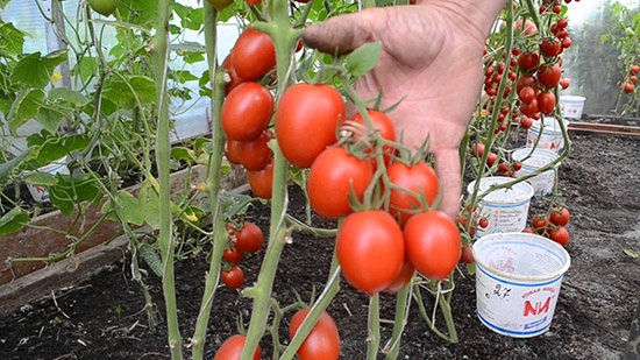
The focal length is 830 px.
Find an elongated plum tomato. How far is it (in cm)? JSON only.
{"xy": [307, 121], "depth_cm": 62.9}
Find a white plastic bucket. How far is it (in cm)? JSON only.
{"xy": [518, 282], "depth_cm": 152.4}
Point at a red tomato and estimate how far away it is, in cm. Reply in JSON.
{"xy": [370, 249], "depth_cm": 60.0}
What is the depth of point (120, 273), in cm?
173.3
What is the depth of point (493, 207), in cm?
204.9
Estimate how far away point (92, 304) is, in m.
1.59
